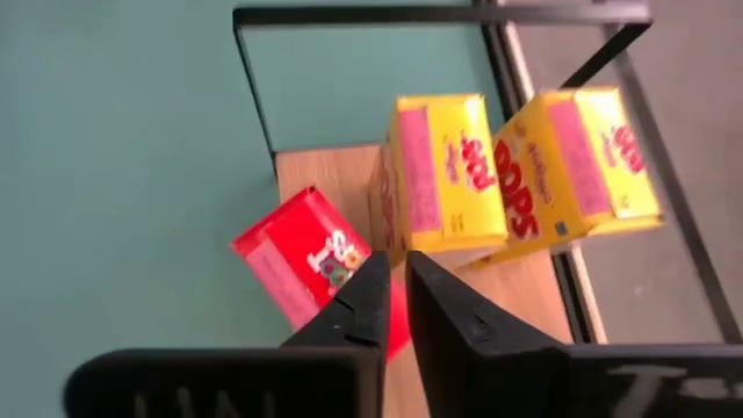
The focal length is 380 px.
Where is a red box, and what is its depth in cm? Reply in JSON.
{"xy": [303, 250], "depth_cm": 13.9}
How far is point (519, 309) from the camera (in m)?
0.272
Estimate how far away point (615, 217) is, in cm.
16.1
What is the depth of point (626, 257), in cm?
127.3
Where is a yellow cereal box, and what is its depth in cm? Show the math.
Position in the image: (576, 187)
Edges: (536, 98), (568, 240)
Apparent size = sqrt((568 - 536)^2 + (240 - 98)^2) = 146 px
Actual size ≈ 6.9 cm
Depth = focal length * actual size / apparent size = 380 * 6.9 / 146 = 18.0 cm
